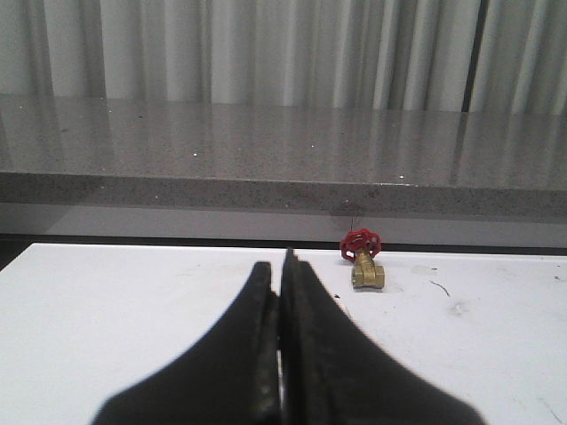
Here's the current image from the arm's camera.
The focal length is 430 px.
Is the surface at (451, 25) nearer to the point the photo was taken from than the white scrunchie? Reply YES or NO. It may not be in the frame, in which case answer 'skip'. skip
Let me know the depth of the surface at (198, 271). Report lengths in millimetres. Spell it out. Five hundred twenty-six millimetres.
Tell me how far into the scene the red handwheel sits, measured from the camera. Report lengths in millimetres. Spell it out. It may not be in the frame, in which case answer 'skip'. Five hundred thirty-six millimetres.
